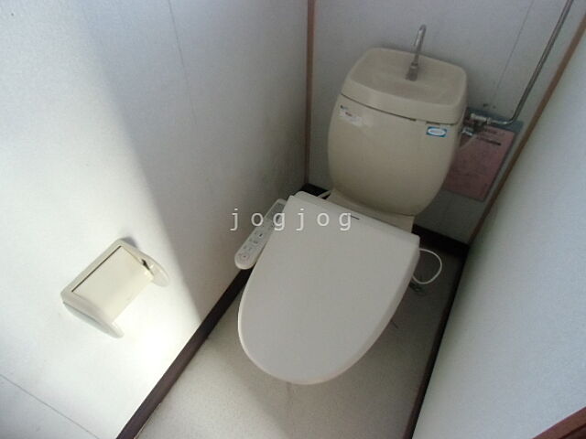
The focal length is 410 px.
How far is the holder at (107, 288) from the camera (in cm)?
81.2
